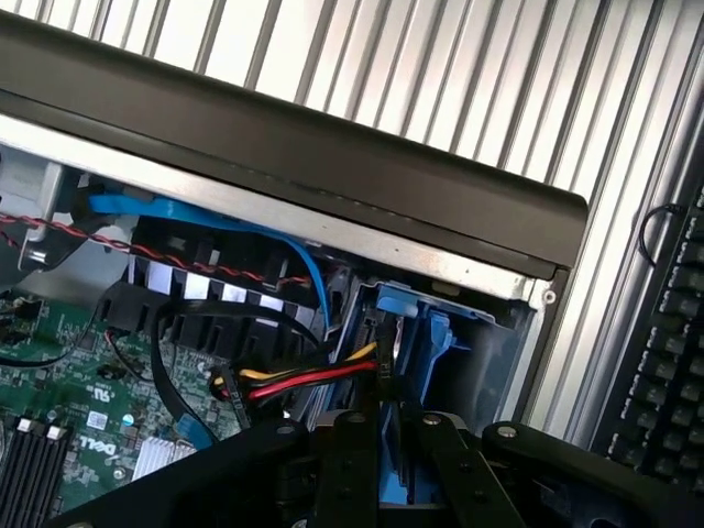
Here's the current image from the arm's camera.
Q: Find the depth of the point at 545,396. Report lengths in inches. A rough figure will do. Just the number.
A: 14
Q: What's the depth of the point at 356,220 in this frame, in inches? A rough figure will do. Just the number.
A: 6
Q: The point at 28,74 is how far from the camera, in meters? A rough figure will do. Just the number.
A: 0.16
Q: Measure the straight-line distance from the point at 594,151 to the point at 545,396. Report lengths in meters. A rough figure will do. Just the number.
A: 0.20
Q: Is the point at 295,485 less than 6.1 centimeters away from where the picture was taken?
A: nope
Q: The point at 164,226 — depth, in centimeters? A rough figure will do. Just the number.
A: 23
